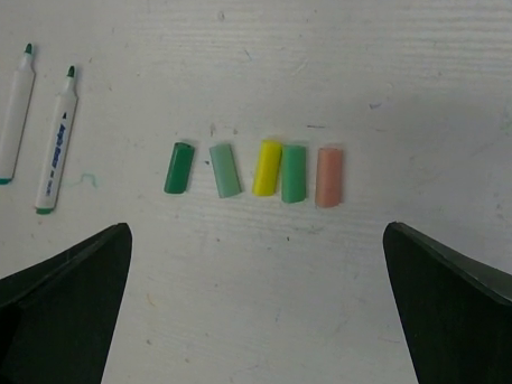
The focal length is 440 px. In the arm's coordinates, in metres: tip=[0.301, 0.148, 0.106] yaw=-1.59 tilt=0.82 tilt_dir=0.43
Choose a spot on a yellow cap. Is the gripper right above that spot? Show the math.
Yellow cap: pixel (270, 151)
Spot straight below the gripper: (331, 167)
Gap right in the picture ≈ -0.033 m
Gap up in the picture ≈ 0.006 m
Picture right, in the arm's axes = (cos(yaw), sin(yaw)) = (cos(-1.59), sin(-1.59)) = (-0.019, -1.000)
Picture up, in the arm's axes = (-sin(yaw), cos(yaw)) = (1.000, -0.019)
Move = gap right × picture right + gap up × picture up = -0.033 × (-0.019, -1.000) + 0.006 × (1.000, -0.019) = (0.007, 0.033) m
Target = tip + move = (0.301, 0.148) + (0.007, 0.033) = (0.308, 0.181) m
Length of the move = √(0.007² + 0.033²) = 0.034 m
Lined up (within 0.02 m)? 0.034 ≥ 0.02, so no
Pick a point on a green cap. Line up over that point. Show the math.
Green cap: pixel (221, 153)
Spot straight below the gripper: (331, 167)
Gap right in the picture ≈ -0.065 m
Gap up in the picture ≈ 0.003 m
Picture right, in the arm's axes = (cos(yaw), sin(yaw)) = (cos(-1.59), sin(-1.59)) = (-0.019, -1.000)
Picture up, in the arm's axes = (-sin(yaw), cos(yaw)) = (1.000, -0.019)
Move = gap right × picture right + gap up × picture up = -0.065 × (-0.019, -1.000) + 0.003 × (1.000, -0.019) = (0.004, 0.065) m
Target = tip + move = (0.301, 0.148) + (0.004, 0.065) = (0.305, 0.213) m
Length of the move = √(0.004² + 0.065²) = 0.065 m
Lined up already (within 0.02 m)? 0.065 ≥ 0.02, so no
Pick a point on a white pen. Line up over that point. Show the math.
White pen: pixel (66, 100)
Spot straight below the gripper: (331, 167)
Gap right in the picture ≈ -0.182 m
Gap up in the picture ≈ 0.033 m
Picture right, in the arm's axes = (cos(yaw), sin(yaw)) = (cos(-1.59), sin(-1.59)) = (-0.019, -1.000)
Picture up, in the arm's axes = (-sin(yaw), cos(yaw)) = (1.000, -0.019)
Move = gap right × picture right + gap up × picture up = -0.182 × (-0.019, -1.000) + 0.033 × (1.000, -0.019) = (0.036, 0.181) m
Target = tip + move = (0.301, 0.148) + (0.036, 0.181) = (0.337, 0.329) m
Length of the move = √(0.036² + 0.181²) = 0.185 m
Lined up already (within 0.02 m)? 0.185 ≥ 0.02, so no
